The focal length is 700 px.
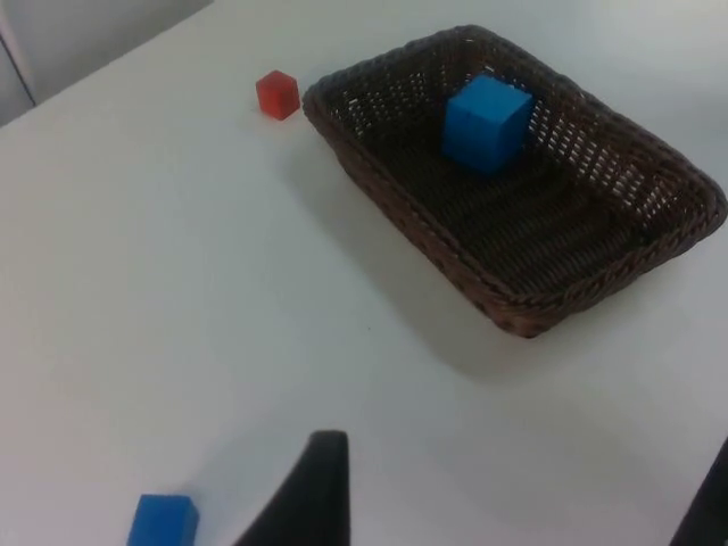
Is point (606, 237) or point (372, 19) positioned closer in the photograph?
point (606, 237)

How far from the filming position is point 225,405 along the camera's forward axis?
1.512 ft

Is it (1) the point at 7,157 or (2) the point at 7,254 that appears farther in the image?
(1) the point at 7,157

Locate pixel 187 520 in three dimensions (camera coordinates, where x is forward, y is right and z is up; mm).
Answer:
(389, -100, -130)

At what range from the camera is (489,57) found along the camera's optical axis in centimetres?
61.0

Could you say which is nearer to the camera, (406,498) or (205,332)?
(406,498)

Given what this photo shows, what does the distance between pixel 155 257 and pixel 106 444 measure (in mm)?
161

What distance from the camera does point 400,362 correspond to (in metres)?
0.47

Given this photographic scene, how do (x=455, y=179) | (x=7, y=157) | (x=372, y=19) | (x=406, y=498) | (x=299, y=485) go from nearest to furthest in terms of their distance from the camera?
(x=299, y=485), (x=406, y=498), (x=455, y=179), (x=7, y=157), (x=372, y=19)

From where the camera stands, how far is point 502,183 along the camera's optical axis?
1.861 feet

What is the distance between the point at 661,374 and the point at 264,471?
0.854ft

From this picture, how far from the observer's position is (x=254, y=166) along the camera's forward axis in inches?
24.26

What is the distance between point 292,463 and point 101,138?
0.39 meters

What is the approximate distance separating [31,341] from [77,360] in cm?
4.2

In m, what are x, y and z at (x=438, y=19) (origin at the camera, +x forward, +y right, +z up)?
(0.754, 0.075, 0.285)

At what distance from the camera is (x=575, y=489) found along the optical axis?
409 millimetres

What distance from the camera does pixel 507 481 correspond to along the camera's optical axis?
414mm

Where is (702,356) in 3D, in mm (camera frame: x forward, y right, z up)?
(461, 219, -47)

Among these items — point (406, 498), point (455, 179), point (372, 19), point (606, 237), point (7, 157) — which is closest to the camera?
point (406, 498)

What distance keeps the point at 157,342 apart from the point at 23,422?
0.10 meters

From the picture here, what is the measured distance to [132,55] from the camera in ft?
2.45

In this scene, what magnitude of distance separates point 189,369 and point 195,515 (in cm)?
11.0

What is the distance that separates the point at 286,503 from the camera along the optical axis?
0.277ft
